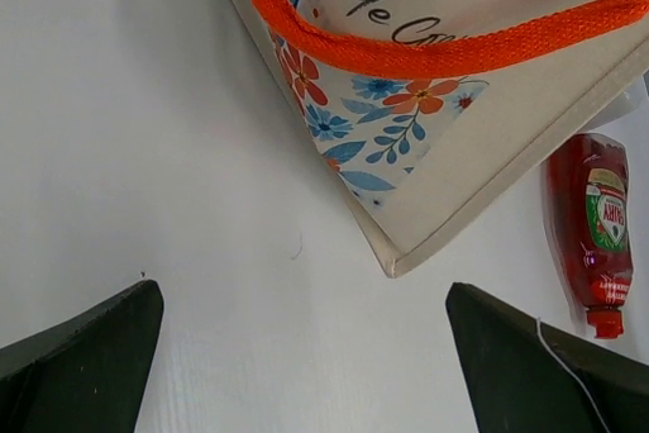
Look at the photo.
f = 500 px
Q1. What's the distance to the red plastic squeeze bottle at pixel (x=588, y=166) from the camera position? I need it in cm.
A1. 49.2cm

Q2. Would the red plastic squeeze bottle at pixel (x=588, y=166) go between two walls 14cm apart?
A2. yep

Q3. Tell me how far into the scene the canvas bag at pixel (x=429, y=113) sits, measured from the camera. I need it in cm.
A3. 30.4cm

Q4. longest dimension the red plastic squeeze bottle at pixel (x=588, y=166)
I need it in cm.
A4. 20.4cm

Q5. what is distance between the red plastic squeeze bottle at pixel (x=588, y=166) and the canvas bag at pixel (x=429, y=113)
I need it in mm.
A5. 279mm

